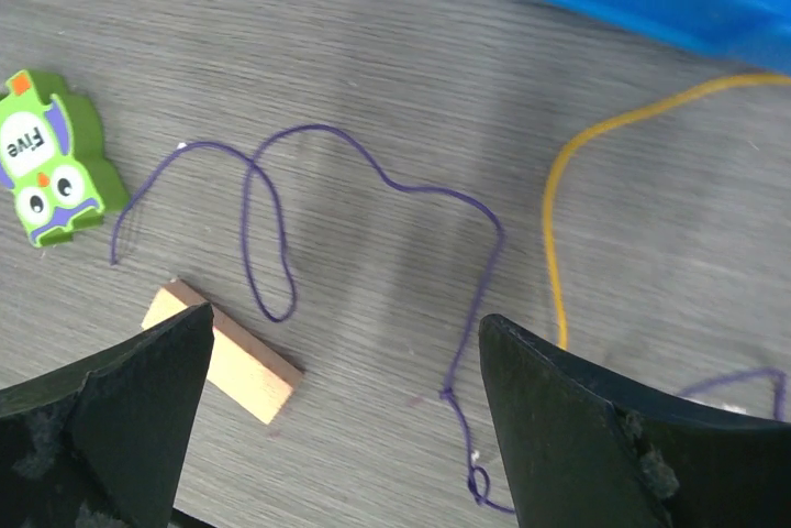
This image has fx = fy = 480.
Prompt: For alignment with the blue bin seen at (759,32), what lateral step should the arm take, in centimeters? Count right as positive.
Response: 10.0

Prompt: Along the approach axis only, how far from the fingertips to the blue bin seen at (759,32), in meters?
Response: 0.033

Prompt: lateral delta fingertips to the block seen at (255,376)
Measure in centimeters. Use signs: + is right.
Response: -4.0

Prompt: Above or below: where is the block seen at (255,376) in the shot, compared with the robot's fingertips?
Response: below

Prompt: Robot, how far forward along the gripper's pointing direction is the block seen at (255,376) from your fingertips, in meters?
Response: 0.013

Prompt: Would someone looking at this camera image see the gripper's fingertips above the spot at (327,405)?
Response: yes

